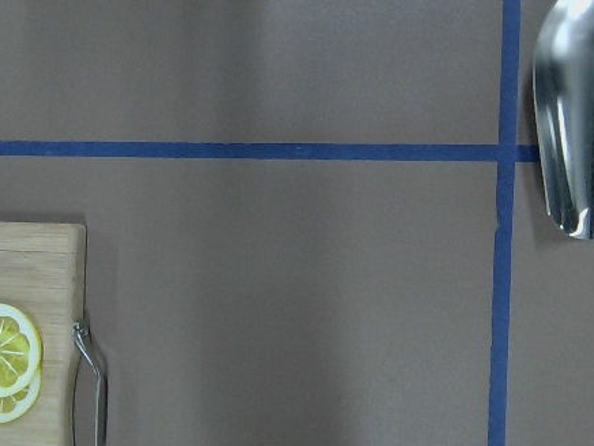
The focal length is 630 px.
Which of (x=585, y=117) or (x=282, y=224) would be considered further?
(x=282, y=224)

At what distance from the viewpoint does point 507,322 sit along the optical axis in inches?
14.81

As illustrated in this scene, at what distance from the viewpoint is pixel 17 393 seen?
0.39 m

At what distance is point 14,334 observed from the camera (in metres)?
0.39

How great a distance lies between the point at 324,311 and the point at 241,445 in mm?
100

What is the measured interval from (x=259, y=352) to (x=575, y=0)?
10.59 inches

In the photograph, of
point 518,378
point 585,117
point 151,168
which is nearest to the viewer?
point 585,117

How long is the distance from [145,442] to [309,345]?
0.12m

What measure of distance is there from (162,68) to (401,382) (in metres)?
0.25

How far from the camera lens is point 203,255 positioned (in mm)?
399

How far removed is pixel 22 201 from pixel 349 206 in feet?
0.71

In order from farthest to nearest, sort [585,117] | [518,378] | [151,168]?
1. [151,168]
2. [518,378]
3. [585,117]

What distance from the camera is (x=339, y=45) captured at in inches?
15.44

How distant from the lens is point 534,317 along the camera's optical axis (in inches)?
14.75

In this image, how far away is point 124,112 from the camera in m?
0.41

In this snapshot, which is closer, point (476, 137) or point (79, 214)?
point (476, 137)

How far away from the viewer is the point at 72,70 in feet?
1.35

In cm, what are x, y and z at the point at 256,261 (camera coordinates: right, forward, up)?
(-2.5, 39.5, -2.4)

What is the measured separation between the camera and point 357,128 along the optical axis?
1.278 ft

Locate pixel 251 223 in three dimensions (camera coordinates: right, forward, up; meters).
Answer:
(-0.029, 0.396, 0.000)

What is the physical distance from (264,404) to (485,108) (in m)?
0.23

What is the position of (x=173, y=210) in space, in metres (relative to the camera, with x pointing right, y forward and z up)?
(-0.079, 0.401, 0.008)
